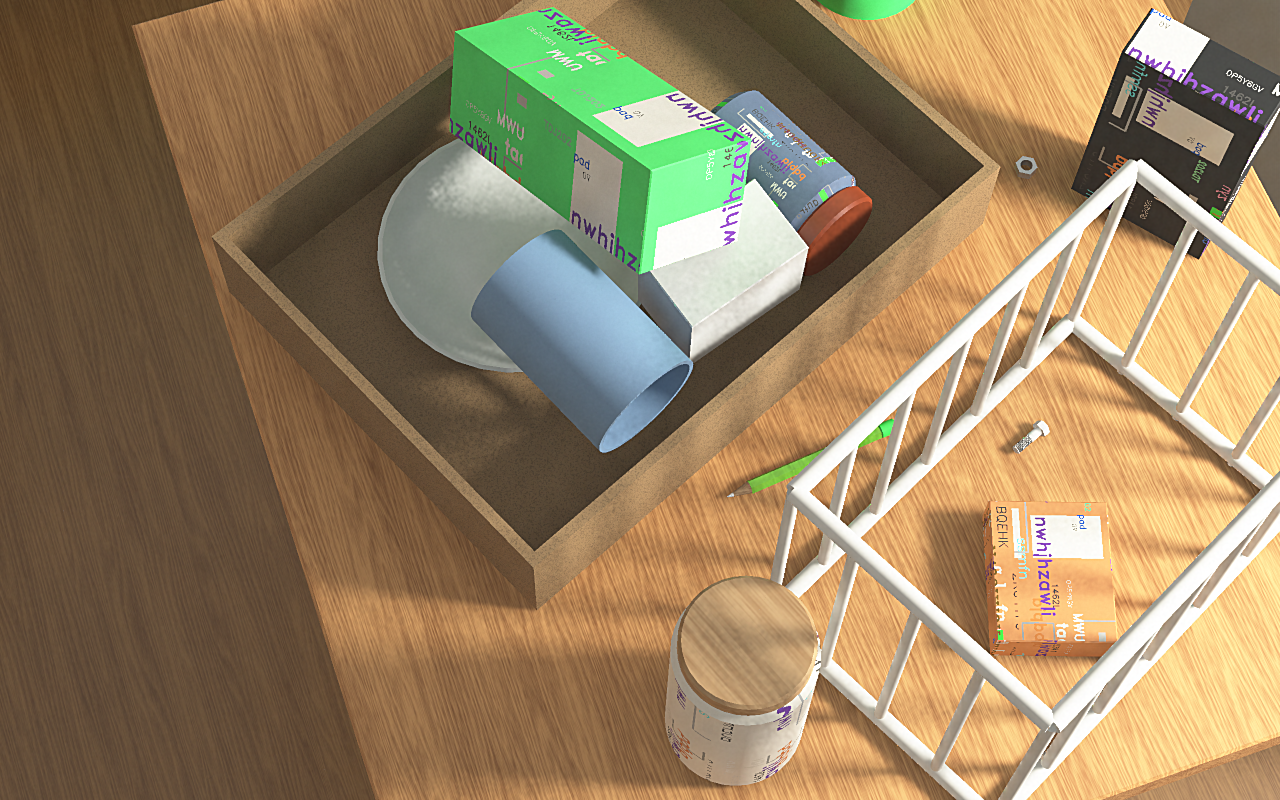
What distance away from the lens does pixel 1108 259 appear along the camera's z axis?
1.530 metres

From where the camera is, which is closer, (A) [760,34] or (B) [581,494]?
(B) [581,494]

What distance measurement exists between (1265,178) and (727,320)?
862 millimetres

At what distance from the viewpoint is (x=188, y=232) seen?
2228 mm

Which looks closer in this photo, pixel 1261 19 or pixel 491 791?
pixel 491 791

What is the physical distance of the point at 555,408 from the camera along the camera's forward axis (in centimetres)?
147.6

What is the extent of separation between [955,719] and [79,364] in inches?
45.31

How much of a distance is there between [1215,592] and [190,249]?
1151 millimetres

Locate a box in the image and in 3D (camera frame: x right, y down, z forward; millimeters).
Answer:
(727, 280), at (52, -72, 1386)

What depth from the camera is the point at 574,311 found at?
1345 mm

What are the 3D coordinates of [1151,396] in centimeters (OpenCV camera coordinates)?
(32.7, -0.2, 148.0)

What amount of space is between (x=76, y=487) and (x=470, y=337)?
761 mm

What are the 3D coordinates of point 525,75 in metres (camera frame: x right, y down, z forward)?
(-0.069, -0.195, 1.391)

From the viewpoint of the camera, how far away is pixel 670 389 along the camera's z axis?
1.397 meters

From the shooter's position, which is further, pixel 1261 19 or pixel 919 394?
pixel 1261 19

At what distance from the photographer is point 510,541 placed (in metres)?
1.360

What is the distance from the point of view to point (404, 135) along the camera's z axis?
1517 mm

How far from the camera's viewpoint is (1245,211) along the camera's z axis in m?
1.546
